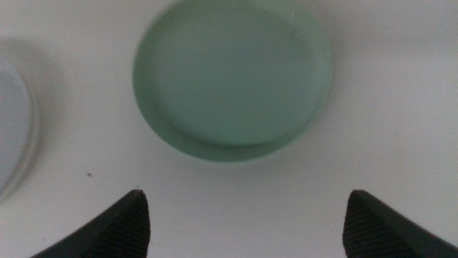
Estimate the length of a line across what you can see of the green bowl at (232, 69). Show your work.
Actual span ~ 18.6 cm
Opposite edges: (134, 80), (330, 80)
Span in the image = 330 - 134 = 196 px
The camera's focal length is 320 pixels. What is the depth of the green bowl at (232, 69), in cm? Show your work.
Depth = focal length * actual span / span in the image = 320 * 18.6 / 196 = 30.4 cm
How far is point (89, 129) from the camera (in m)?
0.322
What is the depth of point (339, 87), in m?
0.308
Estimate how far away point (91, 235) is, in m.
0.083
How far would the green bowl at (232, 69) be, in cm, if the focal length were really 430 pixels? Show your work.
Depth = focal length * actual span / span in the image = 430 * 18.6 / 196 = 40.8 cm
